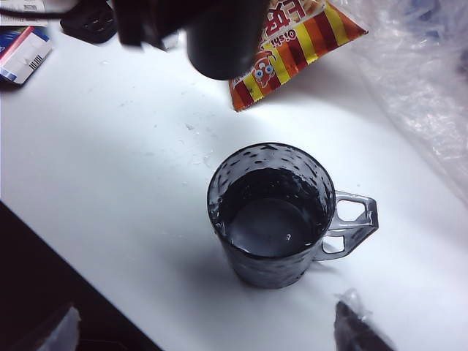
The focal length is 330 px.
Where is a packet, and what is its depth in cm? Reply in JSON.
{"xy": [304, 29], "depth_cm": 32.8}
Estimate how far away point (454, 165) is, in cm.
29.9
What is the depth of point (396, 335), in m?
0.243
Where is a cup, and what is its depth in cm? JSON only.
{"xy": [273, 197], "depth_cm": 27.8}
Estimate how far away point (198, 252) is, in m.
0.285
